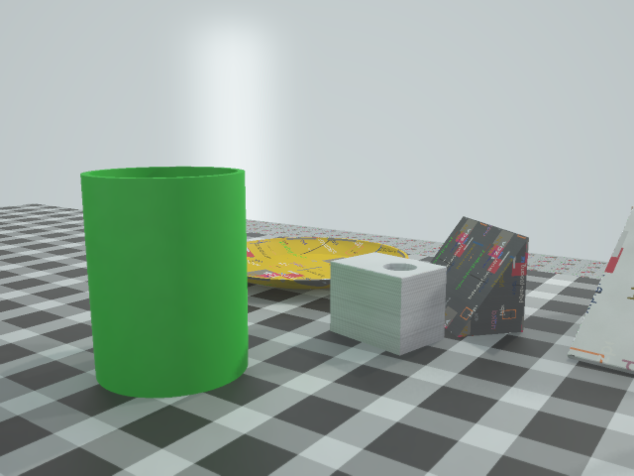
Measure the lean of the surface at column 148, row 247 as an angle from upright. approximately 0°
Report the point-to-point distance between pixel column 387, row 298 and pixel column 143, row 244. approximately 16 cm
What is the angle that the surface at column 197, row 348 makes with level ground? approximately 89°
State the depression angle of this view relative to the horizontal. approximately 10°
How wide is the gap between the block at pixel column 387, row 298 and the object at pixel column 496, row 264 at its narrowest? approximately 1 cm
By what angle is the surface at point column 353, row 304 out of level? approximately 90°
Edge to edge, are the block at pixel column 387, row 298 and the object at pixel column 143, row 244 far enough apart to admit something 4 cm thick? yes
